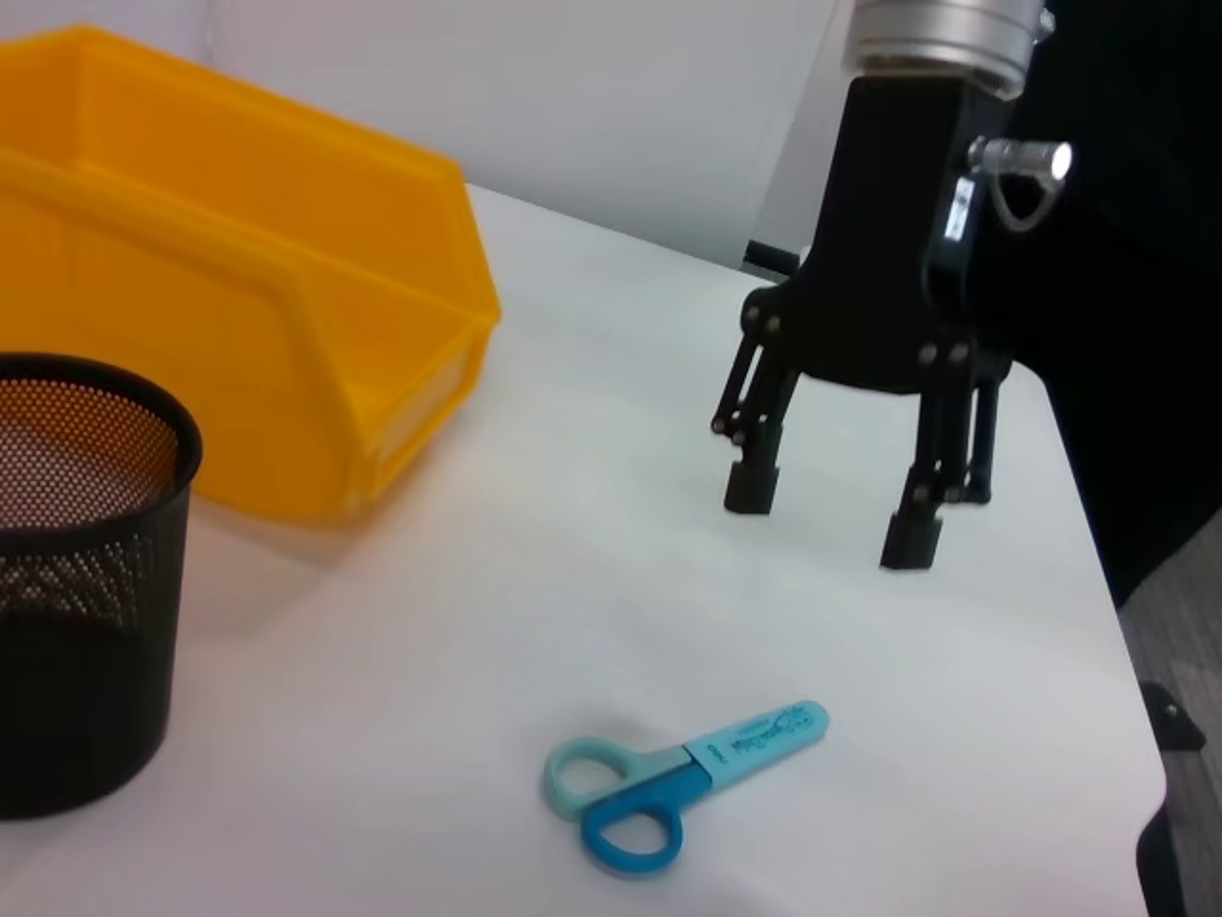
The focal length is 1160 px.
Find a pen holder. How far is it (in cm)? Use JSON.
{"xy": [79, 574], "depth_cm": 28.7}
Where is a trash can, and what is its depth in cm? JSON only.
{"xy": [285, 325], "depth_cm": 39.7}
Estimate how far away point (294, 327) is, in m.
0.396
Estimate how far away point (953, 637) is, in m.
0.519
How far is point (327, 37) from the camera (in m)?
0.806
